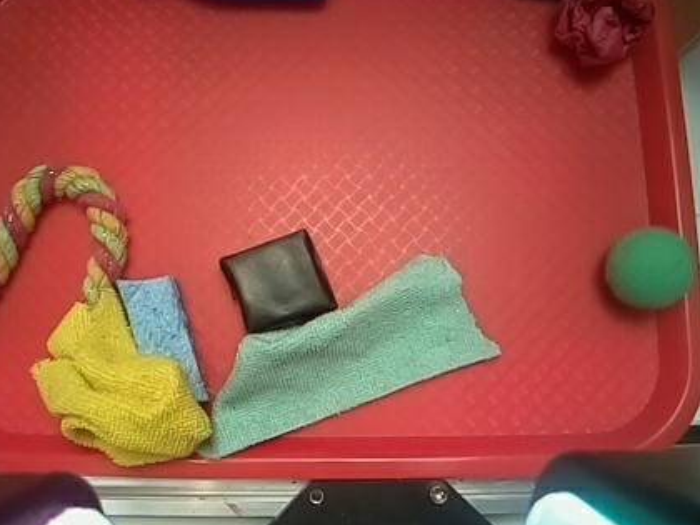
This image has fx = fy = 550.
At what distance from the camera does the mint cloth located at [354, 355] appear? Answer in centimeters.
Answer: Its depth is about 29.0 centimeters.
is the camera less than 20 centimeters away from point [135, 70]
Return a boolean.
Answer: False
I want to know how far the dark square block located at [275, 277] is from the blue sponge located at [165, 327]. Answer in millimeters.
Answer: ~62 millimeters
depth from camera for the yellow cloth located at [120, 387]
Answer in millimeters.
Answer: I'd say 261 millimeters.
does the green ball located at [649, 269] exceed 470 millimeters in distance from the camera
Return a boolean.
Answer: False
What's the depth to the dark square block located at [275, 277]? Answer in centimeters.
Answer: It's roughly 28.4 centimeters from the lens.
